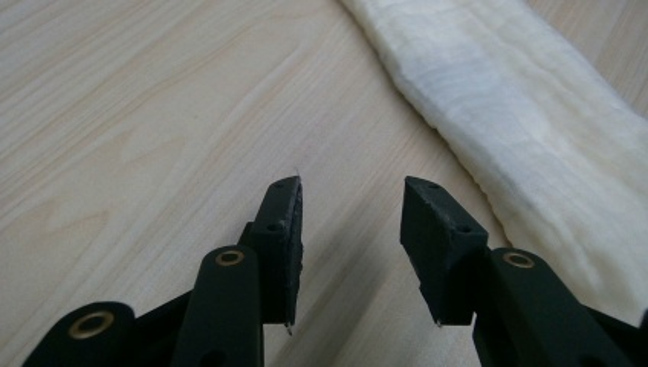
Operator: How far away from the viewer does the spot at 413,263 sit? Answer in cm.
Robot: 9.7 cm.
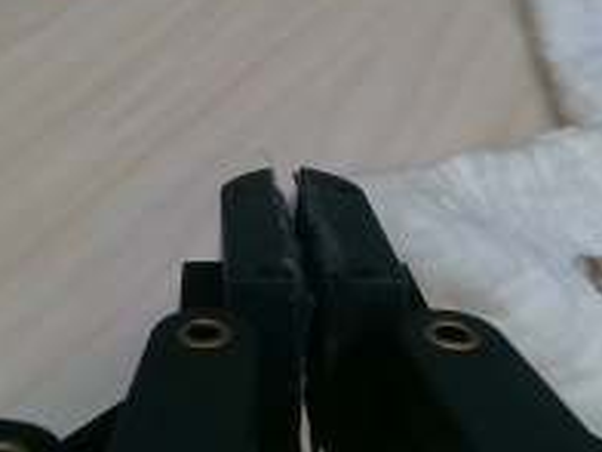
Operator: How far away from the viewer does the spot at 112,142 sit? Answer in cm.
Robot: 22.8 cm.
